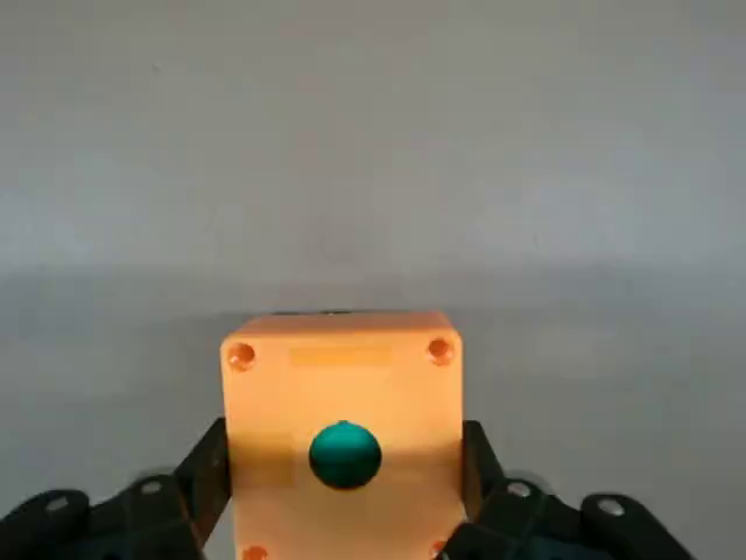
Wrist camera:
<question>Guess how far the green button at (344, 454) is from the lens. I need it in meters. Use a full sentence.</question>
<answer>From where the picture was taken, the green button at (344, 454) is about 0.14 m away.</answer>
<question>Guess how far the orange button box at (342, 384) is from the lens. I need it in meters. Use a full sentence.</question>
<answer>From where the picture was taken, the orange button box at (342, 384) is about 0.14 m away.</answer>
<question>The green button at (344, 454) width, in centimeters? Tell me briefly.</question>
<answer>The width of the green button at (344, 454) is 2 cm.</answer>
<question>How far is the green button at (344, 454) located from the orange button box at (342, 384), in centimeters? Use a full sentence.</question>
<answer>Between the green button at (344, 454) and the orange button box at (342, 384), the distance is 2 cm.</answer>
